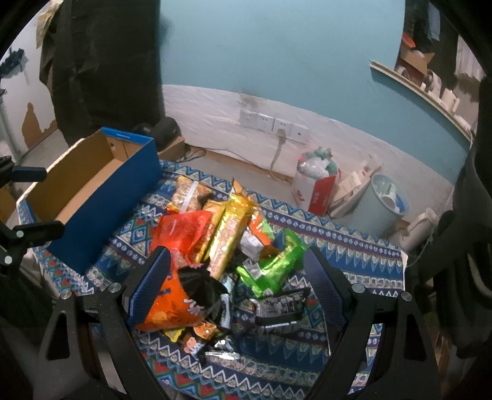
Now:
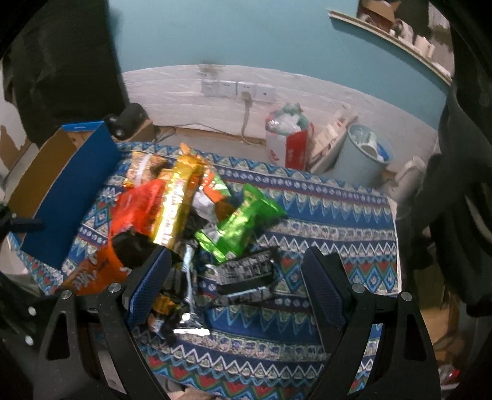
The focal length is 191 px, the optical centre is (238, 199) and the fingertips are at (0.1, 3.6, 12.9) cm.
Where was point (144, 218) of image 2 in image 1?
[191, 247]
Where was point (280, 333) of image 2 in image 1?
[298, 361]
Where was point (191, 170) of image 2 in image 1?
[244, 210]
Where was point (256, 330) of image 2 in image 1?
[279, 357]
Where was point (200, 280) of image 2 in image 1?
[235, 310]
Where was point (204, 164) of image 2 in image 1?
[253, 205]
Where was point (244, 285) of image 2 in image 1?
[280, 319]
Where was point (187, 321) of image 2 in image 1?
[221, 345]
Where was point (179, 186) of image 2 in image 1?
[232, 224]
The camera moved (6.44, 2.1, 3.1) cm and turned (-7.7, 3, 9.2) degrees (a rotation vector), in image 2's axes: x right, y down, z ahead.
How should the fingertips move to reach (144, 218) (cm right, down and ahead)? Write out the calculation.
Same point in image 1: (191, 247)
Lens distortion: too large to triangulate
Depth ~ 26.6 cm
Right of the camera ~ -14.4 cm
Down from the camera ~ 3.0 cm
Offset = (right, down, depth) - fingertips = (-14.4, 3.0, 26.6) - (0.1, 3.6, 12.9) = (-14.5, -0.6, 13.7) cm
Is that point where the fingertips would close? no
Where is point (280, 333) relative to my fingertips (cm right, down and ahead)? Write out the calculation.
Same point in image 1: (298, 361)
Lens distortion: too large to triangulate
Depth ~ 22.1 cm
Right of the camera ~ 6.2 cm
Down from the camera ~ 19.5 cm
Offset = (right, down, depth) - fingertips = (6.2, 19.5, 22.1) - (0.1, 3.6, 12.9) = (6.1, 15.9, 9.2) cm
Is that point where the fingertips would close? no
